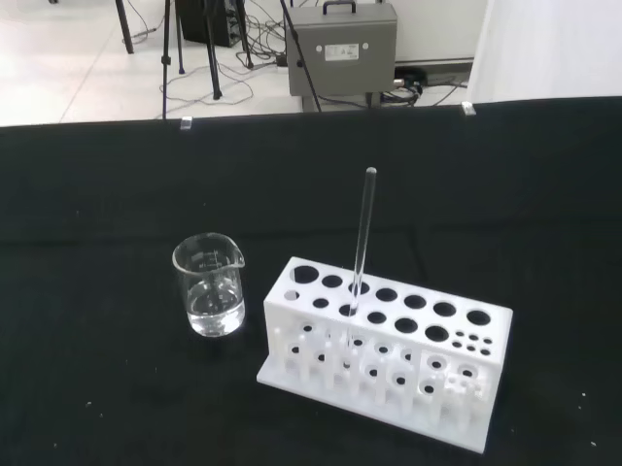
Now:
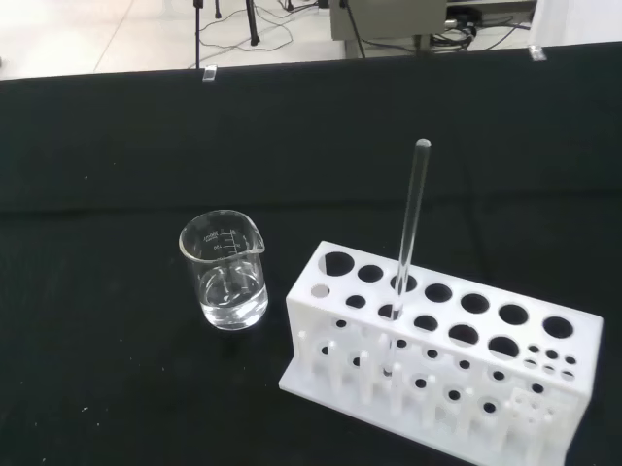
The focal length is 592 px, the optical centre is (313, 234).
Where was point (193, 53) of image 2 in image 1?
[160, 106]
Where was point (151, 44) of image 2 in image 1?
[116, 97]
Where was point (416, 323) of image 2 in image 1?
[369, 318]
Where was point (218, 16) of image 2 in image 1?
[181, 71]
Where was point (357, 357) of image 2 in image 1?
[322, 354]
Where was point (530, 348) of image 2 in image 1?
[456, 333]
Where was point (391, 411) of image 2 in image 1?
[350, 394]
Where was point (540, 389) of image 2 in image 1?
[466, 367]
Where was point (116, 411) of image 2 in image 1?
[116, 404]
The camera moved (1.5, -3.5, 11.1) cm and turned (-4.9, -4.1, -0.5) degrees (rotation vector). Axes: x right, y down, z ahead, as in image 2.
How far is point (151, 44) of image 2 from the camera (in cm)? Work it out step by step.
Match in image 1: (116, 97)
Lens distortion: small
Corrected for the turn = (116, 97) rotated by (4.9, 4.1, 0.5) degrees = (159, 44)
Disparity in x = 159 - 151 = 8 px, too small to triangulate
Estimated depth ≈ 271.7 cm
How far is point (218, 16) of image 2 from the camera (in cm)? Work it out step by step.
Match in image 1: (181, 71)
Lens distortion: small
Corrected for the turn = (181, 71) rotated by (4.9, 4.1, 0.5) degrees = (224, 17)
Disparity in x = 224 - 218 = 6 px, too small to triangulate
Estimated depth ≈ 288.0 cm
